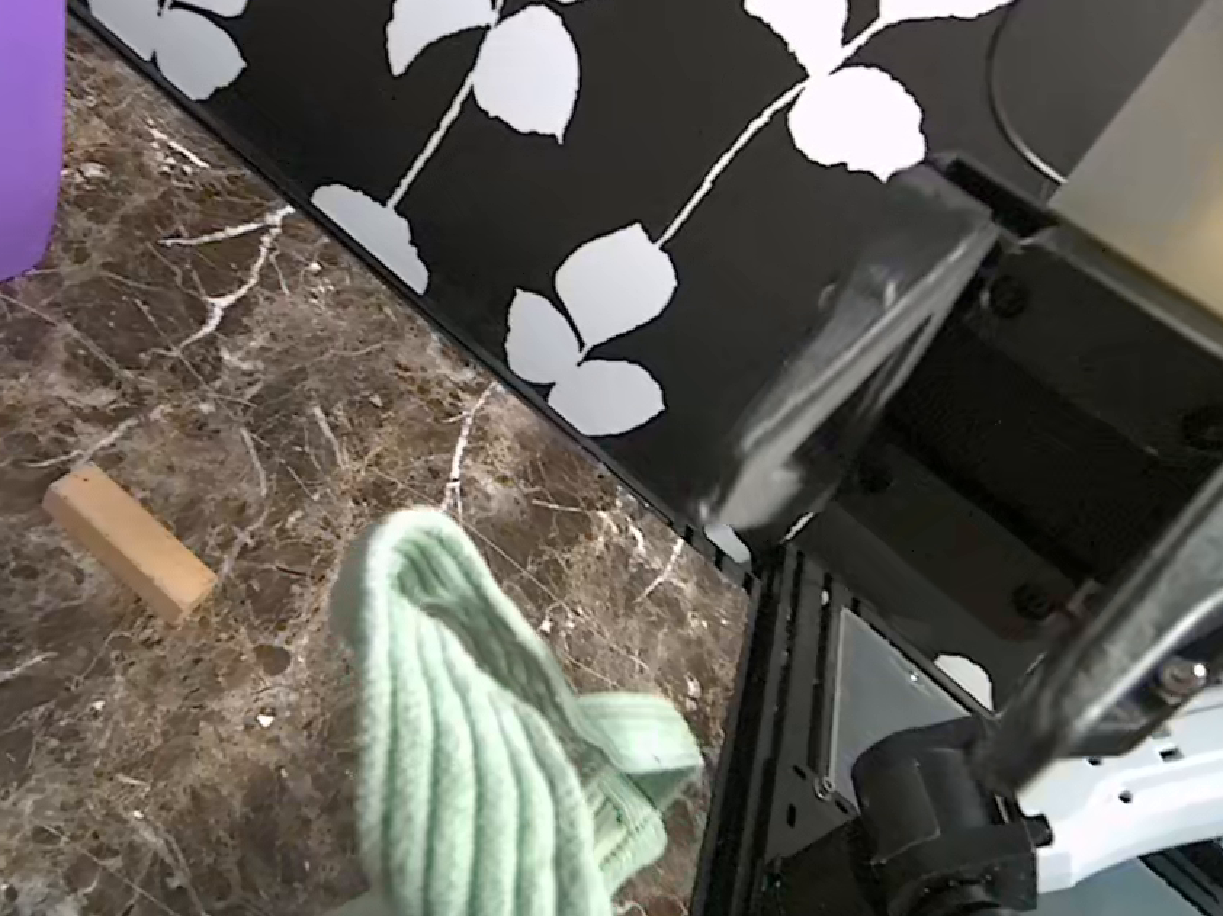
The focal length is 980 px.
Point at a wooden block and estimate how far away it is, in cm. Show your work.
Position in the image: (112, 526)
Edges: (60, 479), (197, 604)
Apparent size = √((197 − 60)² + (604 − 479)²) = 185 px
Physical size ≈ 7.7 cm
Depth = focal length × physical size / apparent size = 980 × 7.7 / 185 = 40.8 cm
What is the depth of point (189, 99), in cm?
74.8
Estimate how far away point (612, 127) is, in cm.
67.2
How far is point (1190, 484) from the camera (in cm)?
15.8
